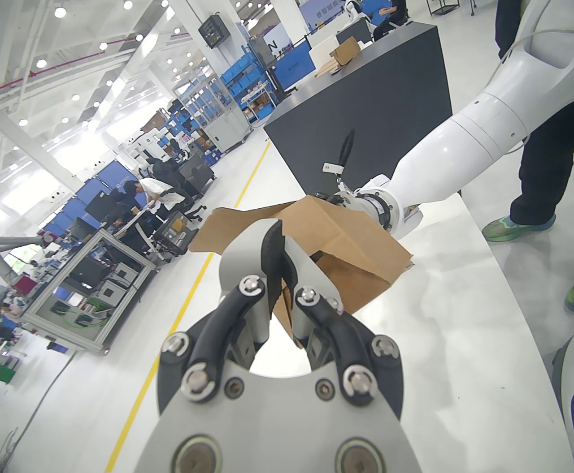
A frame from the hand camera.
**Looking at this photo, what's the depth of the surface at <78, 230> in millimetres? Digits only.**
2848

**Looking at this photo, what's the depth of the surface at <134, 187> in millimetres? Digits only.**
2947

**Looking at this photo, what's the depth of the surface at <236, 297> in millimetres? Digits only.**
82

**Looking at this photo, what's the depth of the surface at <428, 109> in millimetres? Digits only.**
804

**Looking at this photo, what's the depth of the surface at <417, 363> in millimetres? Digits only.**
316

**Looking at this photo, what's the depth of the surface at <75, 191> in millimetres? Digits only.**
4665

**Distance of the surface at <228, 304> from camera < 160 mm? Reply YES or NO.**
YES.

